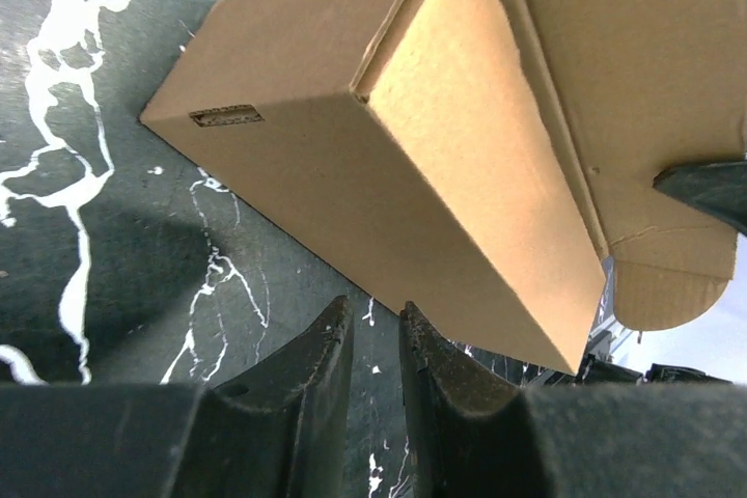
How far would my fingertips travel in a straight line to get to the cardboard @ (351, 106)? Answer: 3.2 inches
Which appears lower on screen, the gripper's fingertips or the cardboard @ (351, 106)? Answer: the gripper's fingertips
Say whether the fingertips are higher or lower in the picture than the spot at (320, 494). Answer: higher
